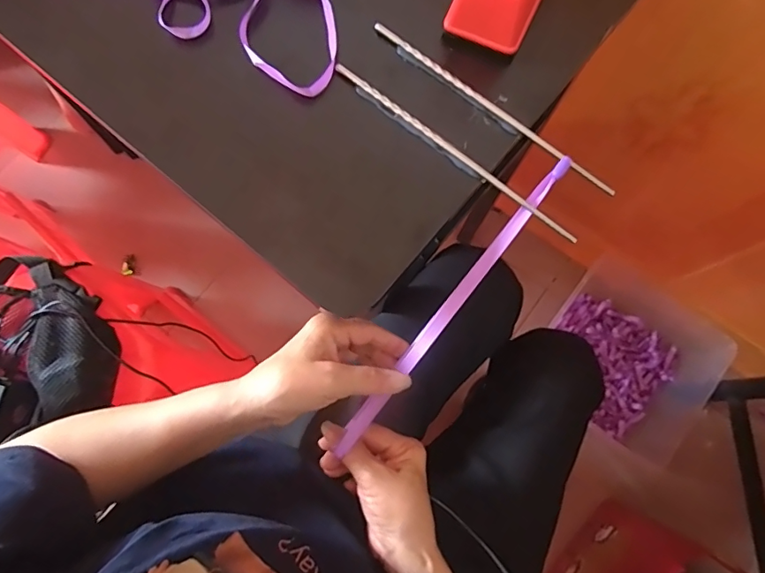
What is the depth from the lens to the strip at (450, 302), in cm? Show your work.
Edges: (566, 158), (334, 455)
True span across the view ≈ 29.6 cm
Span in the image = √((566 - 334)² + (455 - 158)²) = 377 px
Focal length ≈ 500 px
Depth = focal length × true span / span in the image = 500 × 29.6 / 377 = 39.3 cm
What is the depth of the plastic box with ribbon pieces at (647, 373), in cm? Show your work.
Edges: (559, 309), (703, 407)
True span across the view ≈ 34.8 cm
Span in the image = √((703 - 559)² + (407 - 309)²) = 174 px
Depth = focal length × true span / span in the image = 500 × 34.8 / 174 = 100.0 cm
